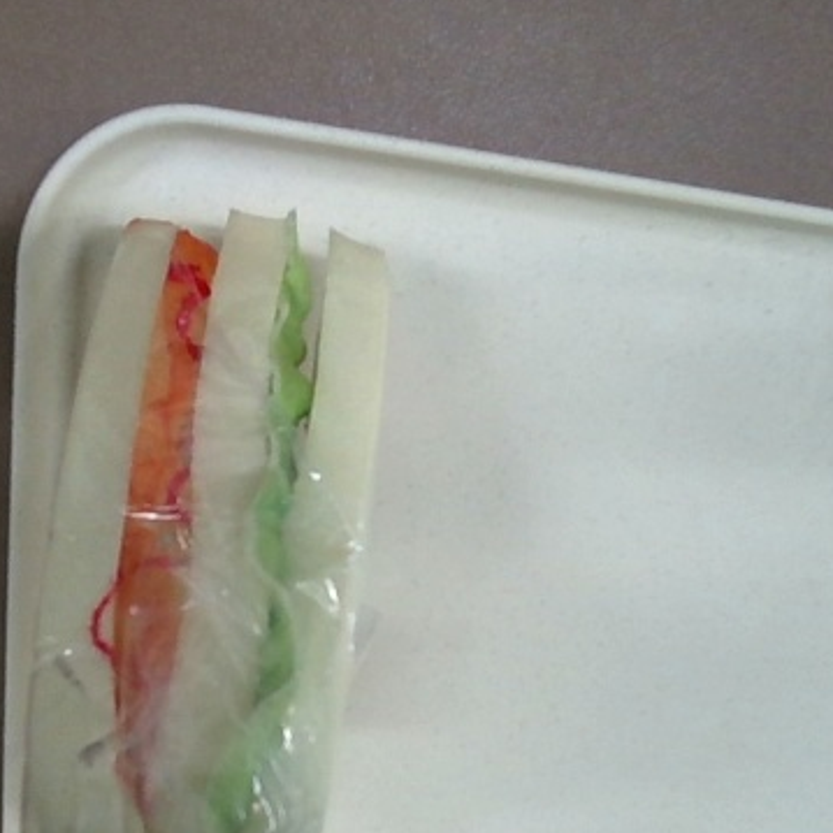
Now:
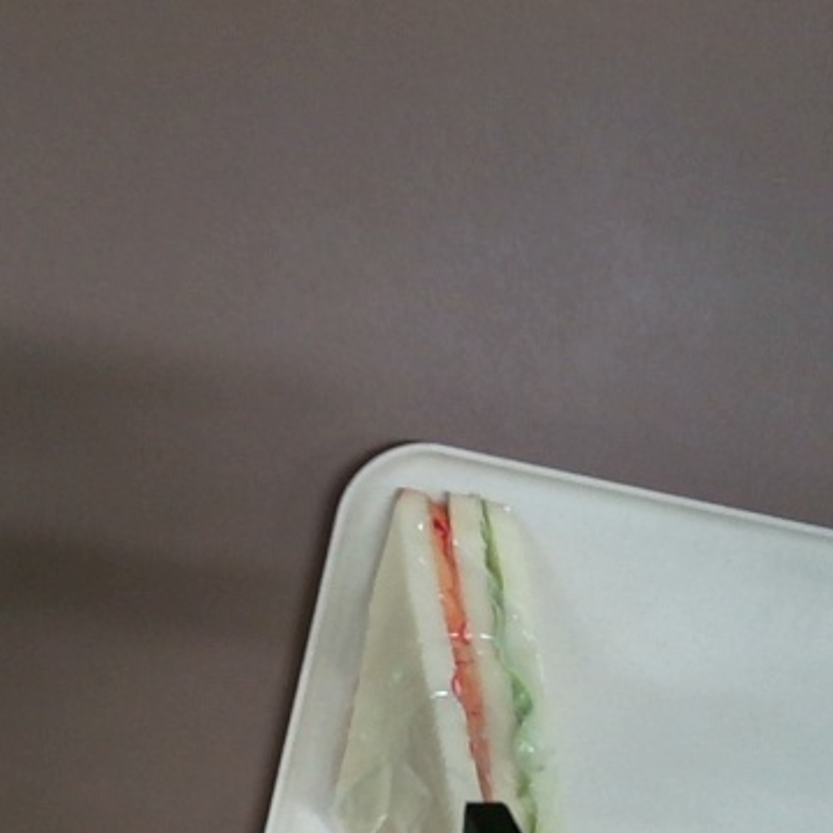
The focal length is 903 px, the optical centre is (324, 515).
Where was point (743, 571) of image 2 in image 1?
[794, 329]
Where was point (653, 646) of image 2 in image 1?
[640, 475]
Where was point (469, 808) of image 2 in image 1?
on the gripper
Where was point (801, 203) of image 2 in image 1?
out of view
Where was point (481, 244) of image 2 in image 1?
out of view
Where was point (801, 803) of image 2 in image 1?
out of view
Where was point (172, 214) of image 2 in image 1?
out of view
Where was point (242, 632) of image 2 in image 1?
out of view
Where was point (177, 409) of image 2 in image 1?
out of view
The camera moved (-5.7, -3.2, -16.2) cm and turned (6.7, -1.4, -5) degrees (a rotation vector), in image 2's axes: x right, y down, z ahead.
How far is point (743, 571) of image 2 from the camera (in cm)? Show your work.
Same point in image 1: (794, 329)
Lens distortion: small
Corrected for the turn = (794, 329) rotated by (-6.7, 1.4, 5) degrees = (825, 477)
Parallax in y = 477 − 571 = -94 px
Pixels from centre = 477 − 515 = -38 px
Depth = (focal length × move down − pixels from centre × move ahead) ÷ parallax = (903 × (-3.2) − (-38) × (-16.2)) ÷ (-94) = (-2889.6 − 615.6) ÷ (-94) = -3505.2 ÷ (-94) = 37.3 cm
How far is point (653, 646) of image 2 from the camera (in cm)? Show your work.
Same point in image 1: (640, 475)
Lens distortion: small
Corrected for the turn = (640, 475) rotated by (-6.7, 1.4, 5) degrees = (664, 610)
Parallax in y = 610 − 646 = -36 px
Pixels from centre = 610 − 515 = 95 px
Depth = (focal length × move down − pixels from centre × move ahead) ÷ parallax = (903 × (-3.2) − 95 × (-16.2)) ÷ (-36) = (-2889.6 − (-1539)) ÷ (-36) = -1350.6 ÷ (-36) = 37.5 cm
